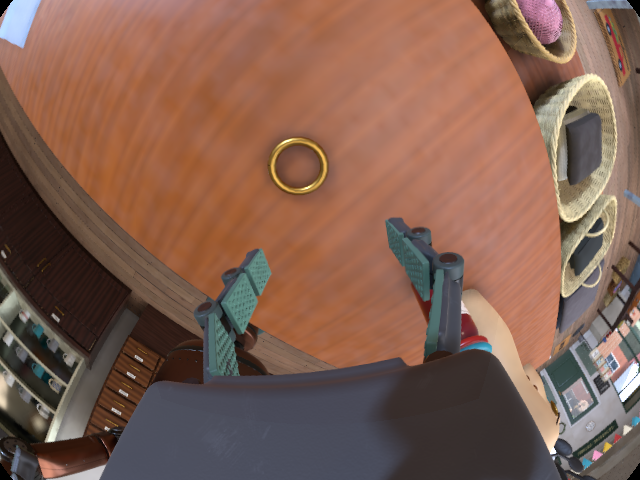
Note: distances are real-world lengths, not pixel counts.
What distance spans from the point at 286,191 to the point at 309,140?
7.4 centimetres

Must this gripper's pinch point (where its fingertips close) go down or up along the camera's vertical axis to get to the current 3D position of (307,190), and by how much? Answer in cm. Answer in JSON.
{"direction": "up", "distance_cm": 7.6}

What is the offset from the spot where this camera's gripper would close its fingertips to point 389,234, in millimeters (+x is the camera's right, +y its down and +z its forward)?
(48, -16, 0)

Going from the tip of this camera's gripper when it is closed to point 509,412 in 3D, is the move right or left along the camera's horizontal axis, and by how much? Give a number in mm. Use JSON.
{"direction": "right", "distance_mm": 27}

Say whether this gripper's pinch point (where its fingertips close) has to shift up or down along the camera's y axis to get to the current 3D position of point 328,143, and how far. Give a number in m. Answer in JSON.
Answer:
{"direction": "up", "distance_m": 0.134}

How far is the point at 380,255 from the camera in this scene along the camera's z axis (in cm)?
37.3

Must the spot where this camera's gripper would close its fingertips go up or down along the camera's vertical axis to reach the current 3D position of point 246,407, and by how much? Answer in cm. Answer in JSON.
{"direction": "down", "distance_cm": 2.3}

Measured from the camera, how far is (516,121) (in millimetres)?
246

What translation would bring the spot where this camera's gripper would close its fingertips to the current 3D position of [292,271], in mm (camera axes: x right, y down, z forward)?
(-50, 41, 217)

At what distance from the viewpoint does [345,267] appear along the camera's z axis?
38.4 cm

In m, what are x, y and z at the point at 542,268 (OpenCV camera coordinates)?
(0.577, 0.074, 0.412)

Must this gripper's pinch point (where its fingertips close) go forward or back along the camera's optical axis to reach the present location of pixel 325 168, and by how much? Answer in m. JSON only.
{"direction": "forward", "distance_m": 0.117}

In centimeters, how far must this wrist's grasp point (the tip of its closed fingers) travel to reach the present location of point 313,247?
19.3

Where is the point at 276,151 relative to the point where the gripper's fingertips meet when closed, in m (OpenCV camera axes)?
(-0.058, -0.121, 0.103)

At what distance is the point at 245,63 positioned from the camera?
0.221m

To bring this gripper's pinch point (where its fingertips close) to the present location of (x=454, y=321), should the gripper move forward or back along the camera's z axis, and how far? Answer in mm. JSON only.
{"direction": "back", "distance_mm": 96}

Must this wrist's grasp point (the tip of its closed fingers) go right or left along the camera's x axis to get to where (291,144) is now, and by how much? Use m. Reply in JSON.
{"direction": "left", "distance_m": 0.039}

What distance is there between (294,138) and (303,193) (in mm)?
73

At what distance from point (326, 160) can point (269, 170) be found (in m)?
0.074

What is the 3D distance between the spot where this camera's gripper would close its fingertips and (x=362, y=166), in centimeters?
17.5
